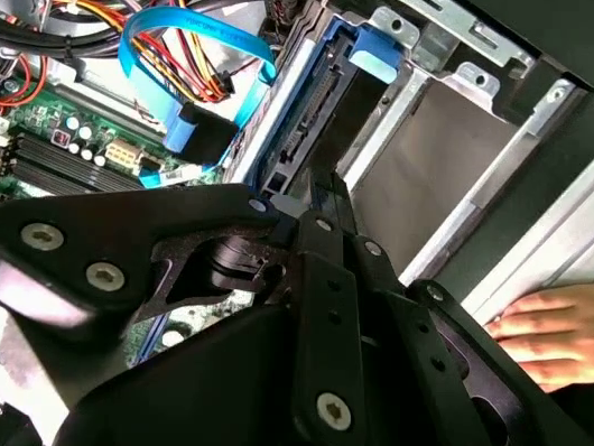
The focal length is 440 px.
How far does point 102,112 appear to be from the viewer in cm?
30.1

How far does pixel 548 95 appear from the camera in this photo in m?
0.15

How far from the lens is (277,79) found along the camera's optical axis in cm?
20.2

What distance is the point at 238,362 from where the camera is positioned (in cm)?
7.5

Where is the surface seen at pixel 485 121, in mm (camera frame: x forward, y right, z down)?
(208, 88, -48)

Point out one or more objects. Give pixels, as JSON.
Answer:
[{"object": "blue data cable", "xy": [202, 25]}]

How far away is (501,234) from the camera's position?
169 millimetres

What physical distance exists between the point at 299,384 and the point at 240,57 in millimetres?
266

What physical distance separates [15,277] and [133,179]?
265 millimetres

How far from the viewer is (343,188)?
0.513ft

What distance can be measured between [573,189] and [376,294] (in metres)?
0.33

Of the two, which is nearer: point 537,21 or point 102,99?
point 537,21

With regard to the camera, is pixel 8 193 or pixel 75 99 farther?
pixel 8 193

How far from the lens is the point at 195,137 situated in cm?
10.9

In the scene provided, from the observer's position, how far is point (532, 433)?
86mm

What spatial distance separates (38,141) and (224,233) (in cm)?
25.6

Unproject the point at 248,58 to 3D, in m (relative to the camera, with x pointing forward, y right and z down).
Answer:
(0.292, -0.032, -0.108)

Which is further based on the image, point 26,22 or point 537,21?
point 26,22
